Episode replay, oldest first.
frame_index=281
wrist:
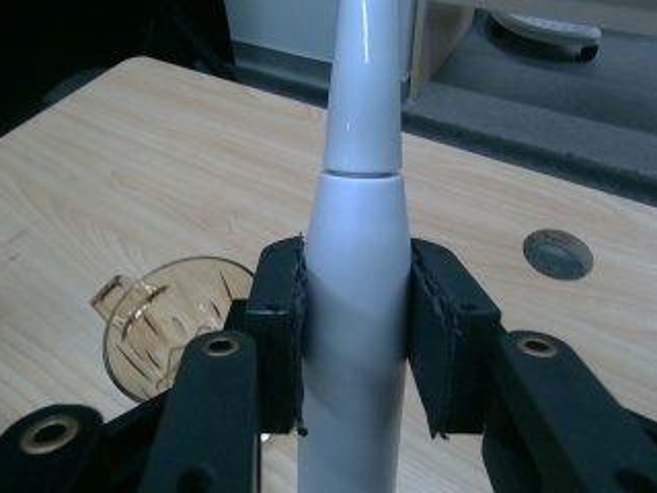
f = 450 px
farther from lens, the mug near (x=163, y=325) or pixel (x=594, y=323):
Pixel (x=594, y=323)
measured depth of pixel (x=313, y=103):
1566 millimetres
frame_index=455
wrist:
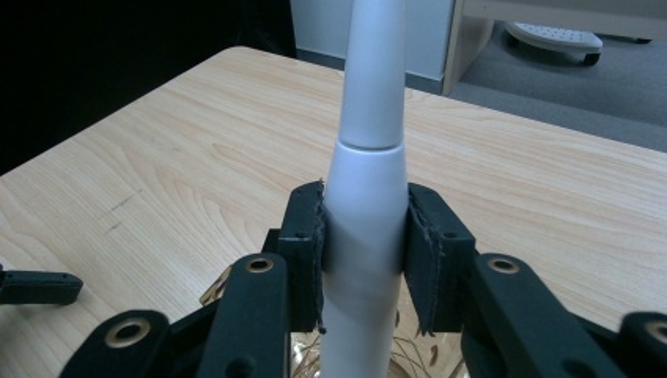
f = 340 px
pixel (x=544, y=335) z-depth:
52 millimetres
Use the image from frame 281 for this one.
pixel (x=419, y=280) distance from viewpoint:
89 millimetres
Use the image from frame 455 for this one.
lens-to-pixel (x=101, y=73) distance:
1096 millimetres
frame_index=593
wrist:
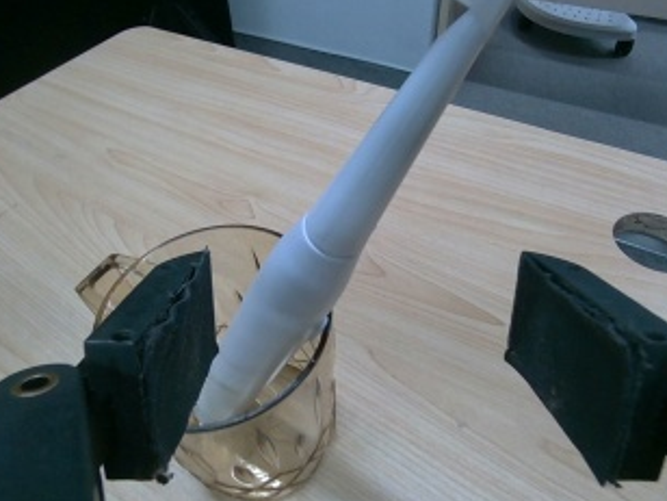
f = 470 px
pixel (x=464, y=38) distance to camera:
94 millimetres
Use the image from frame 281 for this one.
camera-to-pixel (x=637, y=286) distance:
322 millimetres
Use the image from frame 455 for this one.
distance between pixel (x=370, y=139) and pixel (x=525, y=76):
1711 millimetres
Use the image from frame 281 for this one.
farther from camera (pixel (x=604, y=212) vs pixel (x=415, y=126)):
Pixel (x=415, y=126)
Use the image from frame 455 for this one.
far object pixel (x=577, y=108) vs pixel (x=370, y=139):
Pixel (x=577, y=108)
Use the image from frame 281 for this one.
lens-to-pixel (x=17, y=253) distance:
364 millimetres
